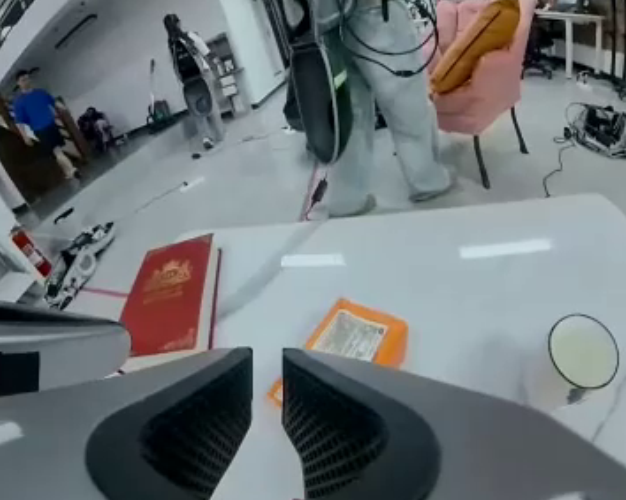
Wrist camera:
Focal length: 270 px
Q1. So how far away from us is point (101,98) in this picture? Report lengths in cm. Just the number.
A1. 356.8

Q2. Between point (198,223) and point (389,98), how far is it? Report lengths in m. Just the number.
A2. 1.240

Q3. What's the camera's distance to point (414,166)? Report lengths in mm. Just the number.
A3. 1061

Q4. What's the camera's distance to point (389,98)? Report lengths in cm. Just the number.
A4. 83.1

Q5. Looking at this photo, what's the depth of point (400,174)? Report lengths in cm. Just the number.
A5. 142.7

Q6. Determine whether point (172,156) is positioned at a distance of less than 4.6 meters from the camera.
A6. yes

